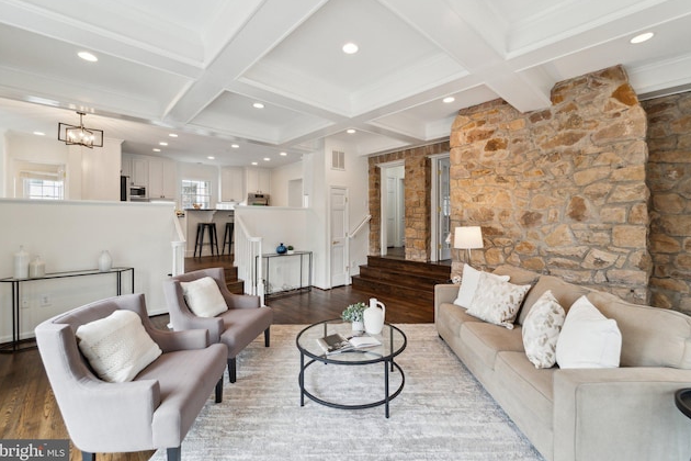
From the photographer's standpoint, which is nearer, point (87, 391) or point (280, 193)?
point (87, 391)

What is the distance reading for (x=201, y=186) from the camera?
8.08 meters

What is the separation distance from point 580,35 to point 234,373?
3741 mm

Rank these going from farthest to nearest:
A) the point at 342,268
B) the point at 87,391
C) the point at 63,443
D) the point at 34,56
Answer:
the point at 342,268
the point at 34,56
the point at 63,443
the point at 87,391

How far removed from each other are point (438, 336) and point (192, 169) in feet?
23.7

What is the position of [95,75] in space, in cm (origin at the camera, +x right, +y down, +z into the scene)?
(-267, -166, 325)

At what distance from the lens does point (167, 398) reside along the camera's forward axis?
1537mm

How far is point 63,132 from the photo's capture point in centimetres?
513

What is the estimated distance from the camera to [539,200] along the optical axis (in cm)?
366

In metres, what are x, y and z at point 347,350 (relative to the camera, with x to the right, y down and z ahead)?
(0.01, 0.88, 2.22)

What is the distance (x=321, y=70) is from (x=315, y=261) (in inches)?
144

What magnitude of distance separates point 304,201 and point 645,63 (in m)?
5.21

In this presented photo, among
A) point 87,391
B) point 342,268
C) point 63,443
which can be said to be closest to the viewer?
point 87,391

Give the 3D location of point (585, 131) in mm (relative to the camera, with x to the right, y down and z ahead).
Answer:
(2604, -1080, 3317)

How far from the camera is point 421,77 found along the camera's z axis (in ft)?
10.4

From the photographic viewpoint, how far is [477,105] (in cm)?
411

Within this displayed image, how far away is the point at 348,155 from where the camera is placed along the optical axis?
6169mm

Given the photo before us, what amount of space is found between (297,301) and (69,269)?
2.99 metres

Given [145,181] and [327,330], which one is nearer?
[327,330]

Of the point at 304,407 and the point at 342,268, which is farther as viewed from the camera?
the point at 342,268

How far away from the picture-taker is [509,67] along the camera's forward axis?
107 inches

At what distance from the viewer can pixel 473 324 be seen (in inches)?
103

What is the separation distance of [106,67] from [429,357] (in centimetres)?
434
